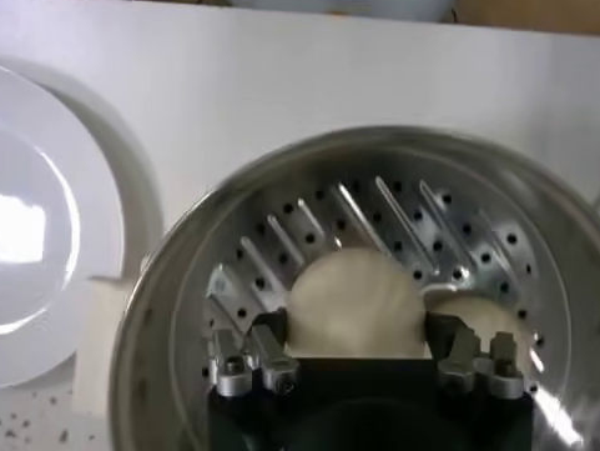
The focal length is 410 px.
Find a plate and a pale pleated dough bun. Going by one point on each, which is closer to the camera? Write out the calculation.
Plate: pixel (28, 221), depth: about 41.0 cm
Pale pleated dough bun: pixel (354, 301), depth: about 21.4 cm
Compare the depths: 21.4 < 41.0
Closer to the camera: pale pleated dough bun
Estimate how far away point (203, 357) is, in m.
0.29
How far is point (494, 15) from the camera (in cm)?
107.8
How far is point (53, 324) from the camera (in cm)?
42.0
